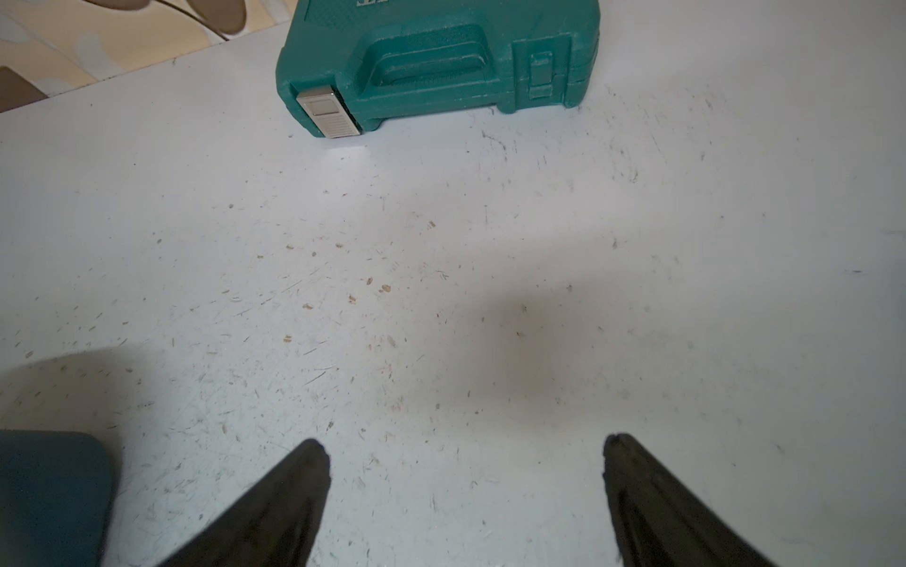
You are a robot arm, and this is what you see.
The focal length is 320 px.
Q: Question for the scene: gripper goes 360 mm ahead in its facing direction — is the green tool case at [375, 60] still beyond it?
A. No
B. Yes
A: A
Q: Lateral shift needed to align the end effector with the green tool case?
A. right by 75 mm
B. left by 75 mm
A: B
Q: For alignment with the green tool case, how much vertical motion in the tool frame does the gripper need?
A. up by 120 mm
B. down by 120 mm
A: A
